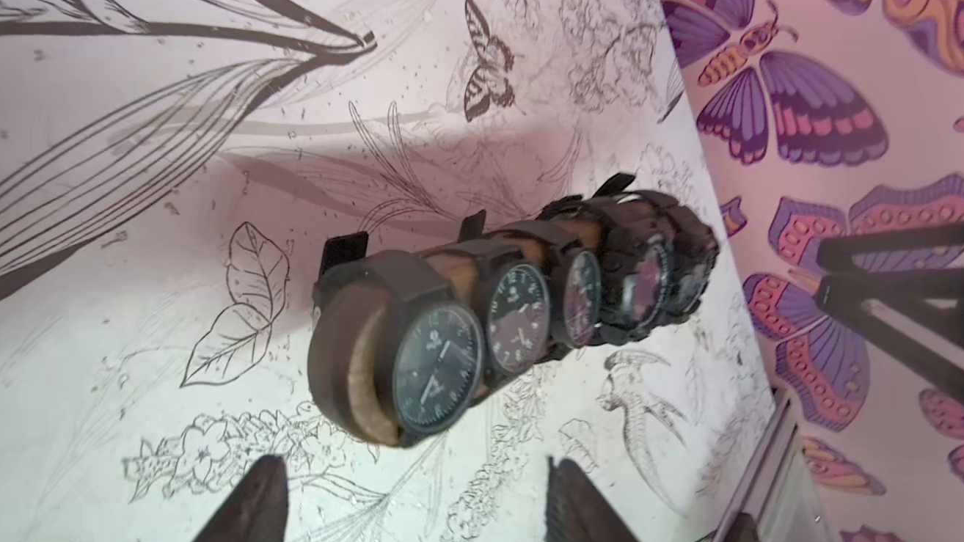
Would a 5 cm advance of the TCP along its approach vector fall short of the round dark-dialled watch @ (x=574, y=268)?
yes
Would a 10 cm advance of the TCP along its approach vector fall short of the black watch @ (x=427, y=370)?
no
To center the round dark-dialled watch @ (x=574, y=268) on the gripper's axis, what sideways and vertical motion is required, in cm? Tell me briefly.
Move the gripper 6.3 cm right and 2.5 cm down.
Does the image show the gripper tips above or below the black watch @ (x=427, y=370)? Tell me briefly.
In the image, the gripper tips are below the black watch @ (x=427, y=370).
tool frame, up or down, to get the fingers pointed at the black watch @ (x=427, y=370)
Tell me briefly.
Go down.
